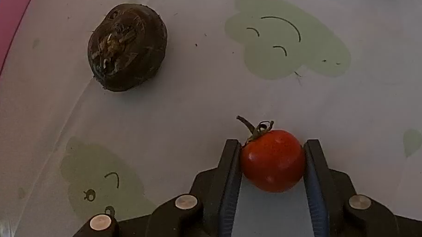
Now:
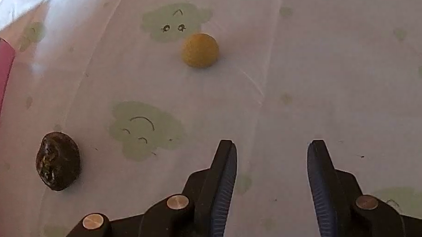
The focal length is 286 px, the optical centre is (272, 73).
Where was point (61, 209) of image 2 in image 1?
[111, 119]
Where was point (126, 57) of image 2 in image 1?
out of view
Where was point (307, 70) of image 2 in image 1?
out of view
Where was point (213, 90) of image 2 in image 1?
[389, 18]
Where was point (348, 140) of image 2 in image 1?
out of view
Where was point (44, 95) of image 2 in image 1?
out of view
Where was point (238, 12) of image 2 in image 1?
out of view
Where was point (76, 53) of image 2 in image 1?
out of view
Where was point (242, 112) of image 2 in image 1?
out of view
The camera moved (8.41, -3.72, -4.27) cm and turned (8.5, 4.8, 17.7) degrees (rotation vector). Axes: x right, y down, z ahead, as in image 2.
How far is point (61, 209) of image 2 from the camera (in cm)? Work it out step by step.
Same point in image 1: (111, 119)
Lens distortion: too large to triangulate
Estimated depth ~ 15.9 cm
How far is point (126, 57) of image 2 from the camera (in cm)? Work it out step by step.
Same point in image 1: out of view, so can't triangulate
Estimated depth ~ 22.0 cm
